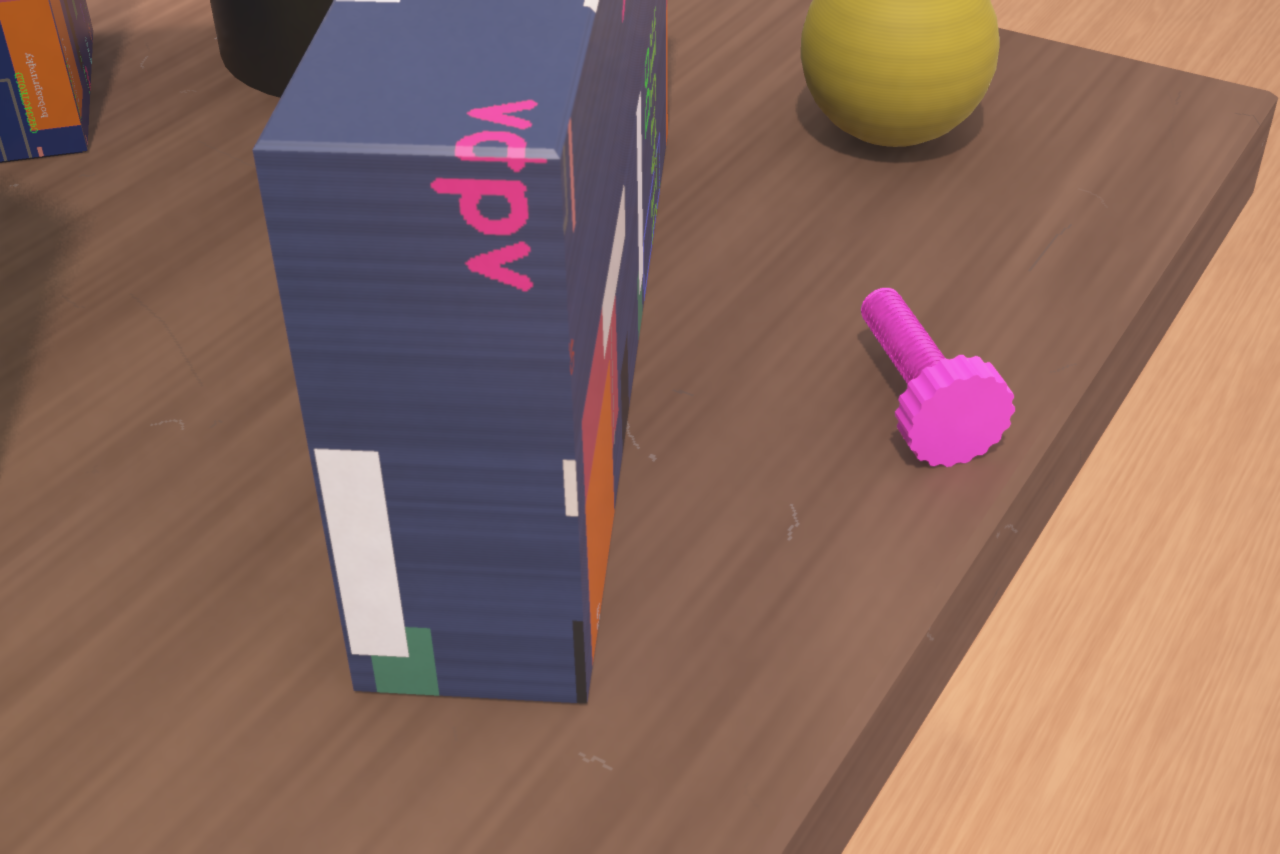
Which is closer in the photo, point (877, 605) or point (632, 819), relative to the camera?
point (632, 819)

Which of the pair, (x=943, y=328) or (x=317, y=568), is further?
(x=943, y=328)

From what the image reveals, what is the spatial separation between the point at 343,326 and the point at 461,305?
15 mm

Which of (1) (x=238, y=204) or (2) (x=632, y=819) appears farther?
(1) (x=238, y=204)

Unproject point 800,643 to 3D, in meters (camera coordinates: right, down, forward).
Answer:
(0.024, 0.033, 0.241)

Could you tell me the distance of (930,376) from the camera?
263mm

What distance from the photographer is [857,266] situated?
32.0 centimetres

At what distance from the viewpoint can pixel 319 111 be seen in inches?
7.18

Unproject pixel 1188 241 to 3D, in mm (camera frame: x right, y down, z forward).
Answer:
(115, -39, 335)

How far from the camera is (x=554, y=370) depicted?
0.19 metres

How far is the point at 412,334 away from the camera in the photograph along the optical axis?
0.19 m

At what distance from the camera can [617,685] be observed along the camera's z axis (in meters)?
0.23

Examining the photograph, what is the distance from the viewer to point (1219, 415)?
1.39 meters

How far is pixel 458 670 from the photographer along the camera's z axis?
0.23 m

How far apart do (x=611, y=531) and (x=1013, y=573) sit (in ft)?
0.26

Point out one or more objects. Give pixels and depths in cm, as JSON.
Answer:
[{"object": "bolt", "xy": [939, 389], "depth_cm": 26.0}]

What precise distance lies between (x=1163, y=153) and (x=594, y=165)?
0.625 ft
